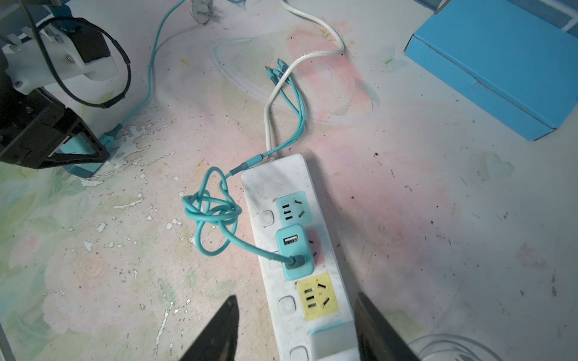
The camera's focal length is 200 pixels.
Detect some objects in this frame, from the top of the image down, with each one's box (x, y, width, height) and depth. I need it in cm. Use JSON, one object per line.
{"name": "blue box", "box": [405, 0, 173, 140], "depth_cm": 25.4}
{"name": "white power strip", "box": [241, 154, 119, 207], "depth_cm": 20.0}

